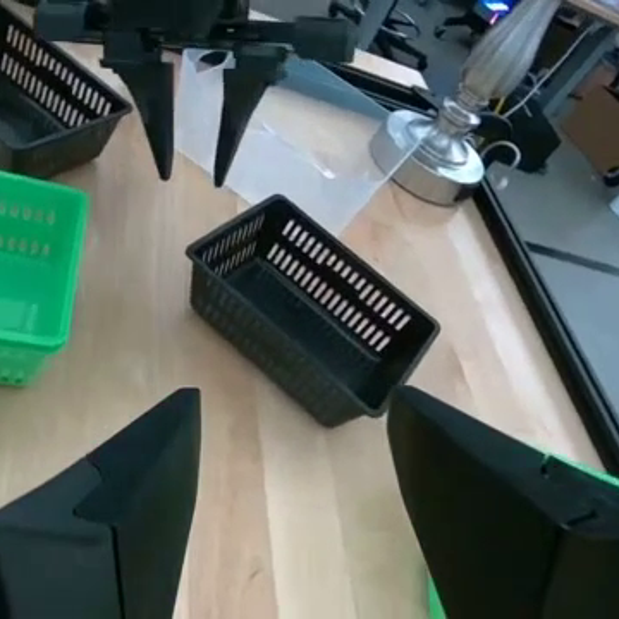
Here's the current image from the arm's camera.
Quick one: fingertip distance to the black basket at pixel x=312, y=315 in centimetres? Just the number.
31.3

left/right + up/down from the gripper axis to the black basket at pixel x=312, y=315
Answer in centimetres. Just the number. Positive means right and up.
(4.3, -9.4)

